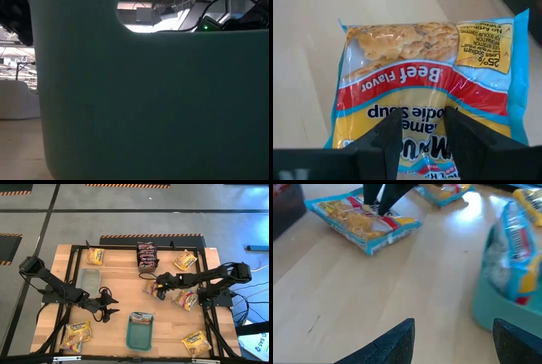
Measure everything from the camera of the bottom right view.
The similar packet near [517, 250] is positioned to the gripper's right.
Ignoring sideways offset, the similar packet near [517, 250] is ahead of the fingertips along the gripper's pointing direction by 8.7 cm.
